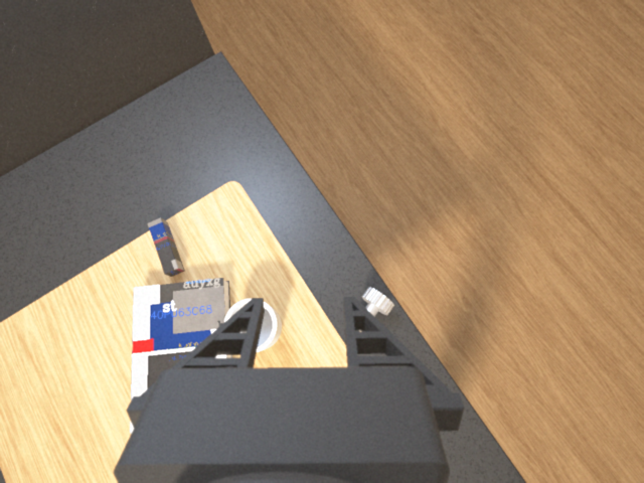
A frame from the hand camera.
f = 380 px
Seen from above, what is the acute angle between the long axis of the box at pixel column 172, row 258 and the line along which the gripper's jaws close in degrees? 66
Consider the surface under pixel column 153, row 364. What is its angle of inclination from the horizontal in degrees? 0
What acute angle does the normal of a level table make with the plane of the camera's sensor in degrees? 75
